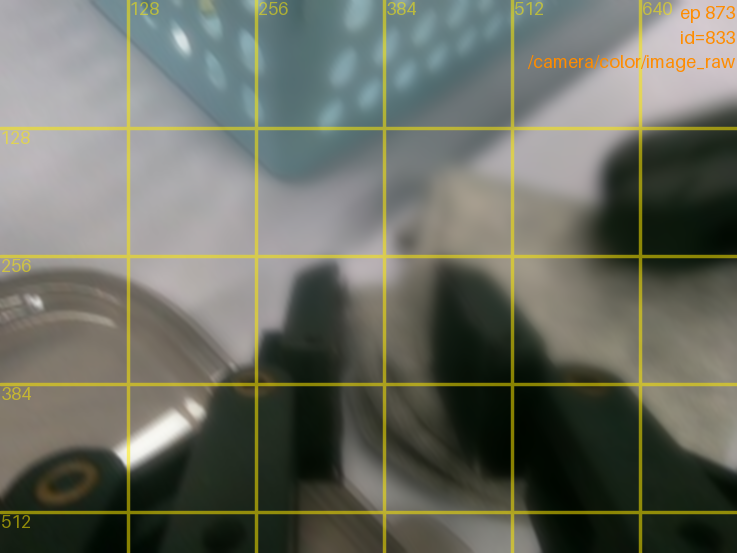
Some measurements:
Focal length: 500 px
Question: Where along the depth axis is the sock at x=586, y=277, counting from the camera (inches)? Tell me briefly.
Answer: That's 4 inches.

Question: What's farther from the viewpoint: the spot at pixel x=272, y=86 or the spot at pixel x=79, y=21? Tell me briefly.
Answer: The spot at pixel x=79, y=21, it's more distant.

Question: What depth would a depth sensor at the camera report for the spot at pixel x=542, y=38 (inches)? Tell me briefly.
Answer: 8 inches from the camera.

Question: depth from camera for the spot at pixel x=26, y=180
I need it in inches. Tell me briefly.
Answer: The spot at pixel x=26, y=180 sits about 5 inches away.

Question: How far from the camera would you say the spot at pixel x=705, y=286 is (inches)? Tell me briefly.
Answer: It's 4 inches away.

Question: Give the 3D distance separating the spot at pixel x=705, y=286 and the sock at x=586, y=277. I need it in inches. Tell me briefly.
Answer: Close to 1 inch.

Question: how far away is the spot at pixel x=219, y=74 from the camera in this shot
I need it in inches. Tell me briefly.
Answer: Close to 5 inches.

